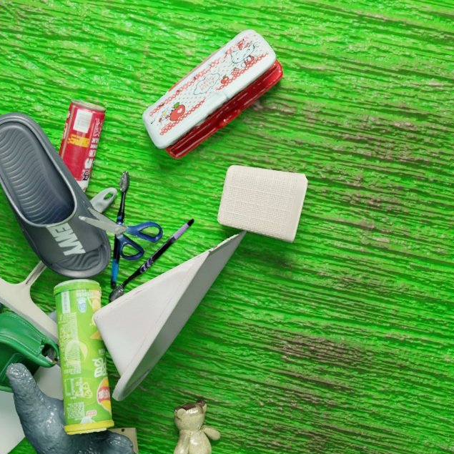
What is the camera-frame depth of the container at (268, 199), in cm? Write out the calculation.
Edge pixels: (222, 190), (302, 209)
Actual size across the view ≈ 11.7 cm
Size in pixels = sqrt((302 - 222)^2 + (209 - 190)^2) = 82 px
Focal length ≈ 660 px
Distance from the camera = focal length * actual size / size in pixels = 660 * 11.7 / 82 = 94.2 cm
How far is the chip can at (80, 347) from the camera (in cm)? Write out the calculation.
Edge pixels: (77, 279), (90, 432)
Actual size across the view ≈ 22.5 cm
Size in pixels = sqrt((90 - 77)^2 + (432 - 279)^2) = 154 px
Distance from the camera = focal length * actual size / size in pixels = 660 * 22.5 / 154 = 96.4 cm
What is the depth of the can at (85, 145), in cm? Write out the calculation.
Edge pixels: (100, 106), (81, 188)
Actual size across the view ≈ 12.4 cm
Size in pixels = sqrt((100 - 81)^2 + (188 - 106)^2) = 84 px
Distance from the camera = focal length * actual size / size in pixels = 660 * 12.4 / 84 = 97.4 cm
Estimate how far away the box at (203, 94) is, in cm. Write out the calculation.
Edge pixels: (153, 143), (271, 46)
Actual size across the view ≈ 21.0 cm
Size in pixels = sqrt((271 - 153)^2 + (143 - 46)^2) = 153 px
Distance from the camera = focal length * actual size / size in pixels = 660 * 21.0 / 153 = 90.6 cm
